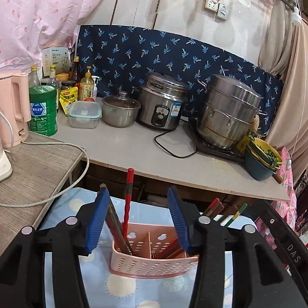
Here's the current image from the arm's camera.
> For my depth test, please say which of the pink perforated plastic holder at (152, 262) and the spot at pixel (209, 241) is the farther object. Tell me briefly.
The pink perforated plastic holder at (152, 262), by depth.
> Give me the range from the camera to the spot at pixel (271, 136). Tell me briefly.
90.0 centimetres from the camera.
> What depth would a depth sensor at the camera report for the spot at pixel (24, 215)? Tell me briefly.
Looks like 23.9 centimetres.
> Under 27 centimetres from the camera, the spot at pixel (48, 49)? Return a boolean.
false
